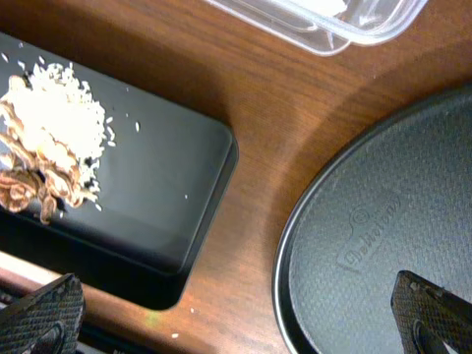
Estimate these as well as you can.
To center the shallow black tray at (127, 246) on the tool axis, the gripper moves 11.2 cm left and 12.8 cm down.
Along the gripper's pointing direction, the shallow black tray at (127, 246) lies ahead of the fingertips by 18.3 cm.
